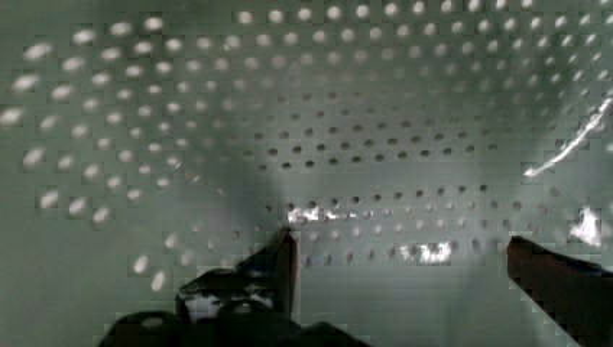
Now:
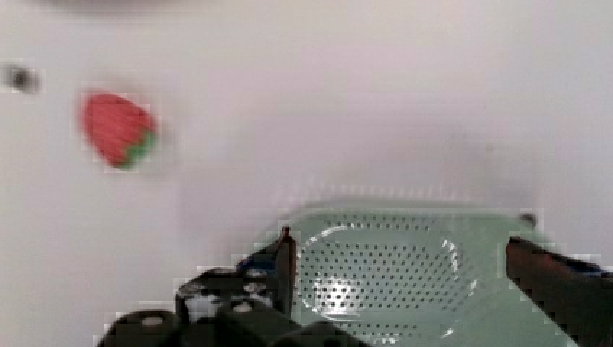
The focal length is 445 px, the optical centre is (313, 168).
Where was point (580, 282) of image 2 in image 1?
on the gripper
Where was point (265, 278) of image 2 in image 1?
on the gripper
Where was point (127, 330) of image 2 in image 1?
on the gripper
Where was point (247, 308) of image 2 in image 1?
on the gripper
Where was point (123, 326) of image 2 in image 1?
on the gripper
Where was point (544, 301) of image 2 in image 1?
on the gripper
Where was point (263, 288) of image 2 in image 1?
on the gripper
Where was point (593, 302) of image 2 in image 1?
on the gripper
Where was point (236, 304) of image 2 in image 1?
on the gripper
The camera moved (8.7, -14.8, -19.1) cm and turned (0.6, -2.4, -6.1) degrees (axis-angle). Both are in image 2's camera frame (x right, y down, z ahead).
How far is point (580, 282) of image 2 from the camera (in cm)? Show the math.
Match in image 1: it moves with the camera, so can't triangulate
Depth by eye ≈ 12.7 cm
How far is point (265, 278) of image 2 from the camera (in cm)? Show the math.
Match in image 1: it moves with the camera, so can't triangulate
Depth by eye ≈ 12.0 cm
